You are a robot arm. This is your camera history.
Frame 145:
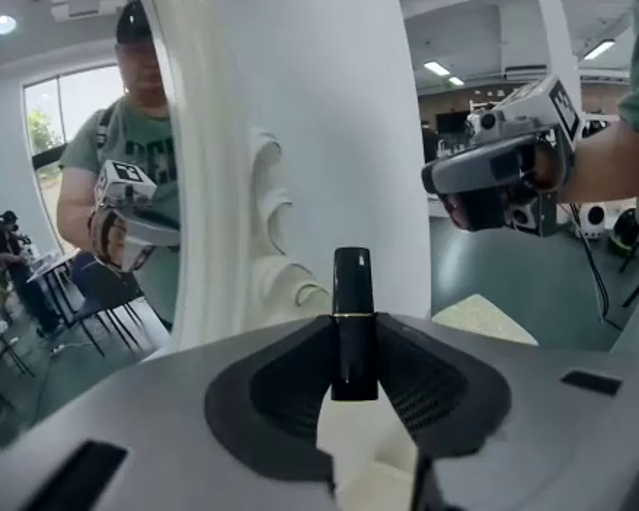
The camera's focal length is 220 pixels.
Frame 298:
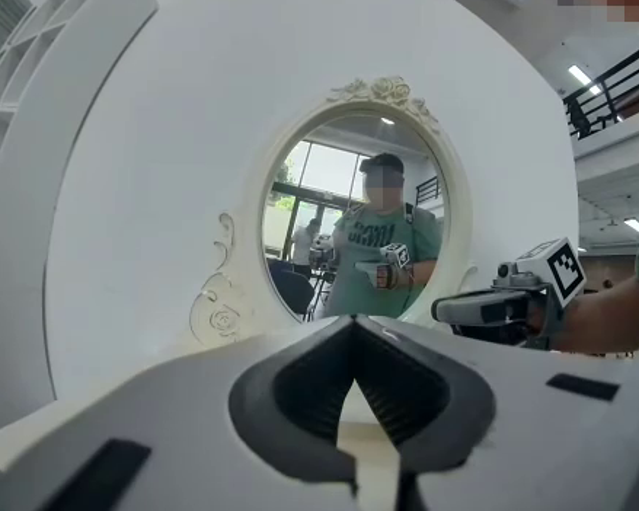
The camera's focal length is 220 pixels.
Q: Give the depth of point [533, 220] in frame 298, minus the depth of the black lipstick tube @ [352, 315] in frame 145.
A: 40.5 centimeters
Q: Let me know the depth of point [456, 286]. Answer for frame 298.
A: 46.5 centimeters
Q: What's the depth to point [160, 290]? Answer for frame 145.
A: 18.4 centimeters
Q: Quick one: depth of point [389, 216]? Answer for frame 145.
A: 50.6 centimeters
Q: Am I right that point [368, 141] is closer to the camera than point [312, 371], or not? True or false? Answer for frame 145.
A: false
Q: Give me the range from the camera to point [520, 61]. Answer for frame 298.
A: 47.4 centimeters
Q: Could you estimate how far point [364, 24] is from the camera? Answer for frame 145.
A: 29.6 centimeters
